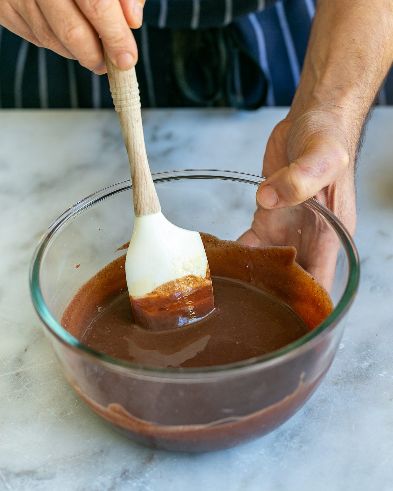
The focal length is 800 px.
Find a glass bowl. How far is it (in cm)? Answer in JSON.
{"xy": [207, 388], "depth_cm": 47.4}
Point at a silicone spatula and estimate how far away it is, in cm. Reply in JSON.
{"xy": [155, 237], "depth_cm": 59.4}
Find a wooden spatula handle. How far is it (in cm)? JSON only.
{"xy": [133, 137], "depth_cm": 56.2}
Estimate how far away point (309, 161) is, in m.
0.595
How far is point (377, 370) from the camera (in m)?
0.589
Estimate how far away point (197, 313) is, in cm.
61.1
